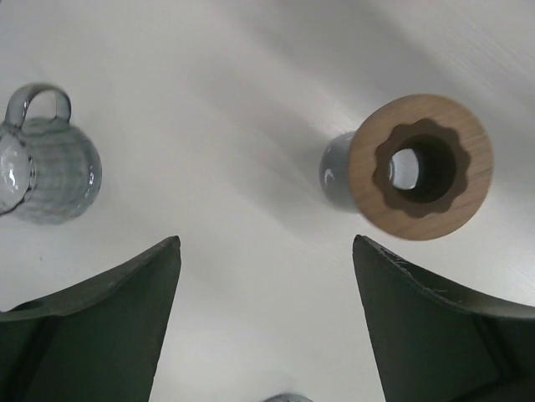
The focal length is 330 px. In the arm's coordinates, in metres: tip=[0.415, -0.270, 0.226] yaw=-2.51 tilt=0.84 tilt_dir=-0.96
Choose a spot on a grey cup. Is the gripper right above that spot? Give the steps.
Grey cup: at (51, 167)
Spot straight below the gripper: (263, 212)
Gap right in the picture: about -0.187 m
Gap up in the picture: about 0.044 m
Picture right, in the arm's axes = (cos(yaw), sin(yaw)) = (cos(-2.51), sin(-2.51)) = (-0.807, -0.590)
Picture up, in the arm's axes = (-sin(yaw), cos(yaw)) = (0.590, -0.807)
Move = gap right * picture right + gap up * picture up = -0.187 * (-0.807, -0.590) + 0.044 * (0.590, -0.807) = (0.177, 0.075) m
Goal = tip + move = (0.415, -0.270) + (0.177, 0.075) = (0.592, -0.195) m
Length of the move = sqrt(0.177^2 + 0.075^2) = 0.192 m
Lined up (within 0.02 m)? 0.192 >= 0.02, so no
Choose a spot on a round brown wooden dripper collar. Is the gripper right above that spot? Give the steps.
Round brown wooden dripper collar: at (446, 137)
Spot straight below the gripper: (263, 212)
Gap right in the picture: about 0.123 m
Gap up in the picture: about 0.058 m
Picture right, in the arm's axes = (cos(yaw), sin(yaw)) = (cos(-2.51), sin(-2.51)) = (-0.807, -0.590)
Picture up, in the arm's axes = (-sin(yaw), cos(yaw)) = (0.590, -0.807)
Move = gap right * picture right + gap up * picture up = 0.123 * (-0.807, -0.590) + 0.058 * (0.590, -0.807) = (-0.065, -0.119) m
Goal = tip + move = (0.415, -0.270) + (-0.065, -0.119) = (0.350, -0.389) m
Length of the move = sqrt((-0.065)^2 + (-0.119)^2) = 0.136 m
Lined up (within 0.02 m)? 0.136 >= 0.02, so no
